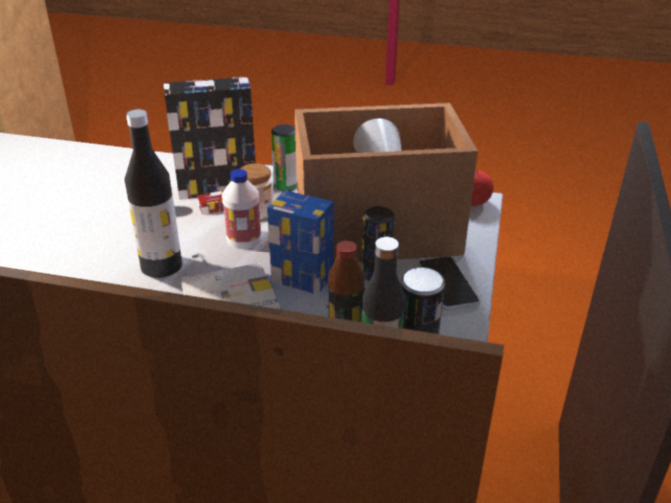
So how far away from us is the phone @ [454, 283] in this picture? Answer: 1.29 meters.
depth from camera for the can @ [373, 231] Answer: 1.24 meters.
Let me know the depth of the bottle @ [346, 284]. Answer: 1.09 meters.
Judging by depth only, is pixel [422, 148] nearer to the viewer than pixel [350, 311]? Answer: No.
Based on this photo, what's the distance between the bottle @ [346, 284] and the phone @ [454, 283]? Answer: 0.28 meters.
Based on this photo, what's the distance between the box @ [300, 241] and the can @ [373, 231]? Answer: 0.13 meters.
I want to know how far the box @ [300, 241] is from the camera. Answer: 1.23 meters.
